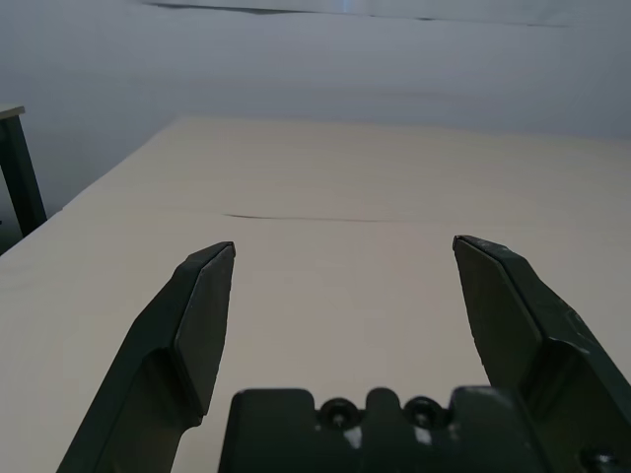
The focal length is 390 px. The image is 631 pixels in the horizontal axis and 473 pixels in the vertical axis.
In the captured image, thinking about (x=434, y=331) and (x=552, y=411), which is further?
(x=434, y=331)

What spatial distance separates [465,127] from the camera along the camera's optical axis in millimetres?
934

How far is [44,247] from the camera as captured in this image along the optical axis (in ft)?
1.145

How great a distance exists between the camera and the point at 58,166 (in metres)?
1.030

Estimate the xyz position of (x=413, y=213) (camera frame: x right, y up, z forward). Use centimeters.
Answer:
(12.2, 2.7, 48.0)

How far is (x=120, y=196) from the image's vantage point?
46.2 centimetres

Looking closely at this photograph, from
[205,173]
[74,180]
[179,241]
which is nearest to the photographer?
[179,241]

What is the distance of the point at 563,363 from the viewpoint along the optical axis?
76mm

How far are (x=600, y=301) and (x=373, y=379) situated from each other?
0.780ft

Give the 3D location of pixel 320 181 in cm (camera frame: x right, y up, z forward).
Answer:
(0.9, 7.6, 55.5)

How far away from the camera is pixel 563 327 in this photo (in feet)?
0.255

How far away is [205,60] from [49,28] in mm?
355

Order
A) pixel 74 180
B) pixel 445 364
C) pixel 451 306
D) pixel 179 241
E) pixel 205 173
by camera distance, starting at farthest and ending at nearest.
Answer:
pixel 74 180, pixel 205 173, pixel 179 241, pixel 451 306, pixel 445 364

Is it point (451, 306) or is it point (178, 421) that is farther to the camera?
point (451, 306)

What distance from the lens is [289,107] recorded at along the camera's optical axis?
923mm

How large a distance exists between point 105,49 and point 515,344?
106.3 cm

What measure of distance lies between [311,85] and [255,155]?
0.347 metres

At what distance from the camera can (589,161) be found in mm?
741

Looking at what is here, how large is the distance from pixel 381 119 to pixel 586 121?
500mm

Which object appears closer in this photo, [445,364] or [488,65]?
[445,364]

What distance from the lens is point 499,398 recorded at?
0.207 feet

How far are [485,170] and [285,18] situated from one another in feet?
1.788

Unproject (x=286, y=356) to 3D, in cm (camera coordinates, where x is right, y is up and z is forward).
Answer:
(-1.8, -8.0, 25.7)
